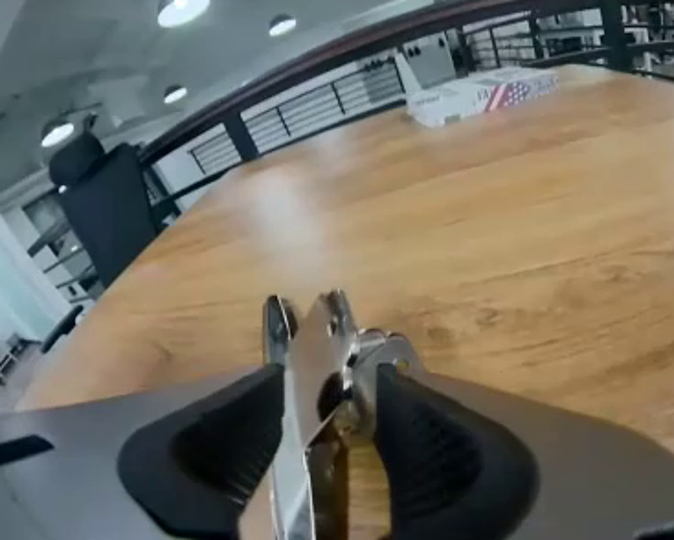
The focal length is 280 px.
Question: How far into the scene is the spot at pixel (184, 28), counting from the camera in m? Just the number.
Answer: 4.35

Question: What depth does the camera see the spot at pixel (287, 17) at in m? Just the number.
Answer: 4.38

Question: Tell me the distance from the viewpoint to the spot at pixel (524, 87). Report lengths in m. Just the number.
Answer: 0.35

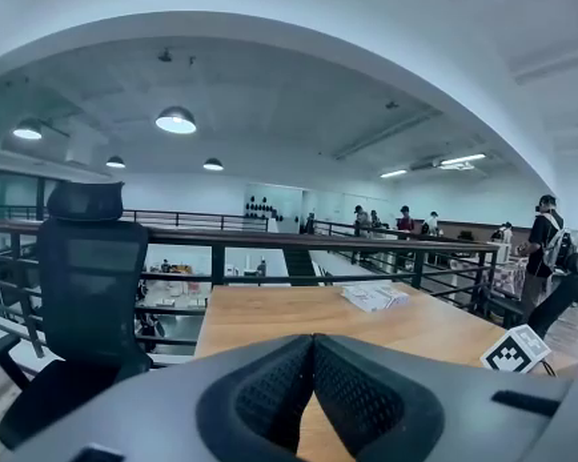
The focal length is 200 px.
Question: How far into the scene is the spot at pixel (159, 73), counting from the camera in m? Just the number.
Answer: 3.29

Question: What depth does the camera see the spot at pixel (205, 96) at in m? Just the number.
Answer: 4.31

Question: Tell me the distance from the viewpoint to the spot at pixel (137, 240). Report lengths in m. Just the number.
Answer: 0.75

